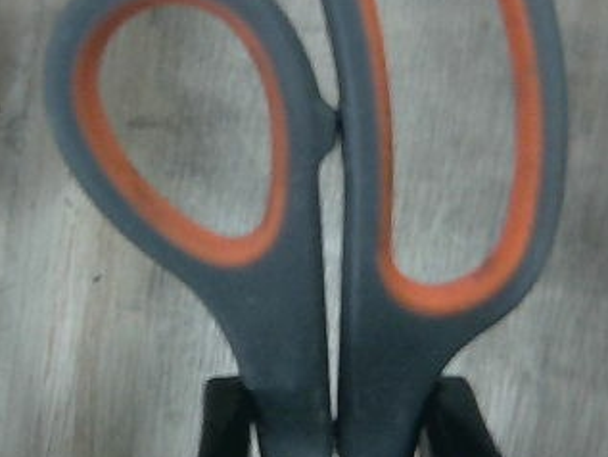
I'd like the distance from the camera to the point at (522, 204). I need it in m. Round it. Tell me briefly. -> The camera is separated from the point at (522, 204) by 0.17 meters.
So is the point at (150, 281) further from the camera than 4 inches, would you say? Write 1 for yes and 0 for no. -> 1
